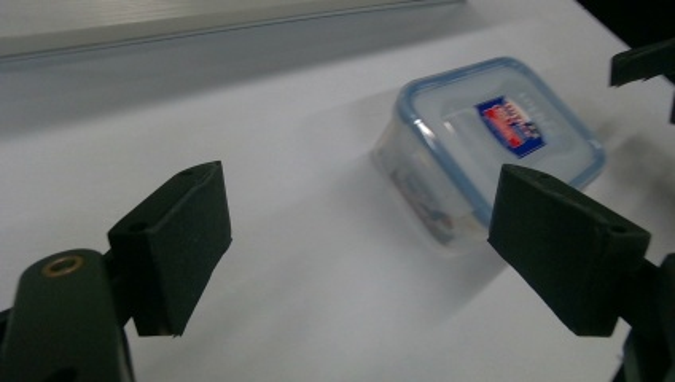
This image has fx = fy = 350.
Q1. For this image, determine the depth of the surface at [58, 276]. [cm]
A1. ~6.5cm

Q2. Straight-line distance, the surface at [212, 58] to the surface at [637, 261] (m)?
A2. ~0.217m

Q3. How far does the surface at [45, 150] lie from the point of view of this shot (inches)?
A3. ~5.9in

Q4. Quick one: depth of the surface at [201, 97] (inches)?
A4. ~7.6in

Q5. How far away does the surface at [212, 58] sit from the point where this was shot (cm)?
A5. ~20.9cm

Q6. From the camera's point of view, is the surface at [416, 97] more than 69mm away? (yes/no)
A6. yes

